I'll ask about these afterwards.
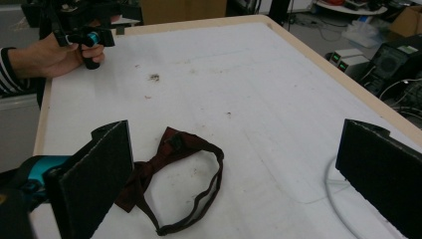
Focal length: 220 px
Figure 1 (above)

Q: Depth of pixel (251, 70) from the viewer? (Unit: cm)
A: Estimated at 43.5 cm.
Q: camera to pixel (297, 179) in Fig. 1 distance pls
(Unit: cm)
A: Somewhere near 27.3 cm.
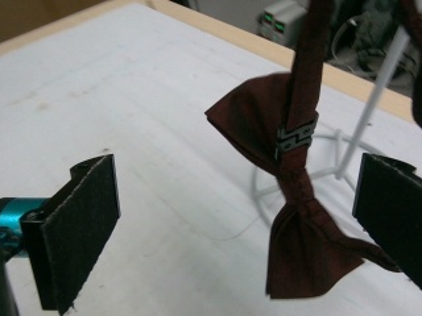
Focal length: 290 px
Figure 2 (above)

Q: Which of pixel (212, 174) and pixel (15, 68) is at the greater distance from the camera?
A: Looks like pixel (15, 68).
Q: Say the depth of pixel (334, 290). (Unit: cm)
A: 20.5 cm, roughly.
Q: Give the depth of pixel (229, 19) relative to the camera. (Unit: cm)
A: 199.1 cm.
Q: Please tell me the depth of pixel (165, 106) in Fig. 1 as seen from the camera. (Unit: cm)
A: It's roughly 34.6 cm from the lens.
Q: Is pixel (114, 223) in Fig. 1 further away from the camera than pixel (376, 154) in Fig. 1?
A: Yes
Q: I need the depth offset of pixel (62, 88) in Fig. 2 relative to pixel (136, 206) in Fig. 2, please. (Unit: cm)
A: Approximately 12.1 cm.
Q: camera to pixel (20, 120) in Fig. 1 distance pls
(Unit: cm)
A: Depth: 109.7 cm.
